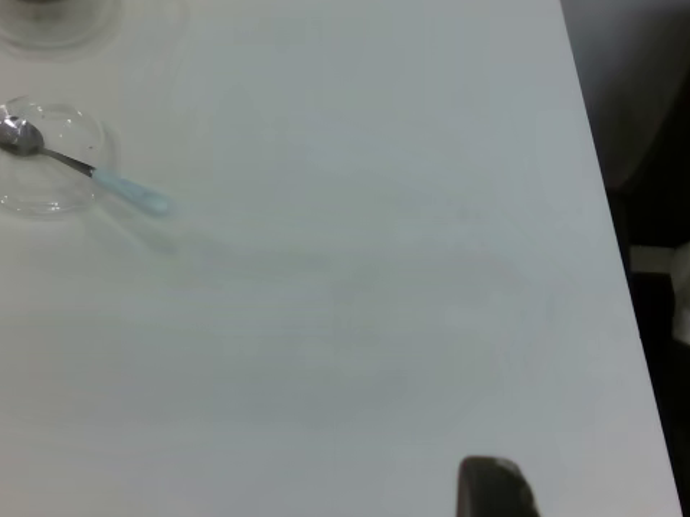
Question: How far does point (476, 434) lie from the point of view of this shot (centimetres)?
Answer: That's 49.6 centimetres.

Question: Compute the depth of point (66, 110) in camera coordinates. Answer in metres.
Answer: 0.570 metres.

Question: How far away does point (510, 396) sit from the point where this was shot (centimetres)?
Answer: The depth is 51.1 centimetres.

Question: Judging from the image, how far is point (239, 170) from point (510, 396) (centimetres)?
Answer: Estimated: 22.0 centimetres.

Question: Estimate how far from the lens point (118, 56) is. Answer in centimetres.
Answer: That's 60.1 centimetres.

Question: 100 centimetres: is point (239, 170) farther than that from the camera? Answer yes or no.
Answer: No.

